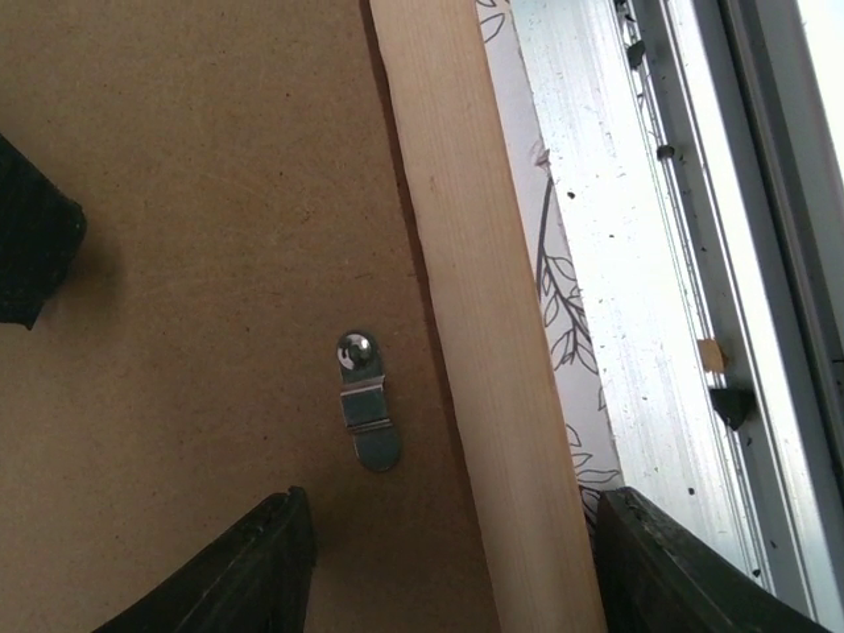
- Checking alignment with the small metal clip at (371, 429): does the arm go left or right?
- Left
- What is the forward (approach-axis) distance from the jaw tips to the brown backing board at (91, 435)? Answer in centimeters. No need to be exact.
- Approx. 2cm
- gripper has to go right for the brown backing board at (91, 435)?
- No
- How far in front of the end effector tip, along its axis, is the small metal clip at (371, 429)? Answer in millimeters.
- Approx. 12mm
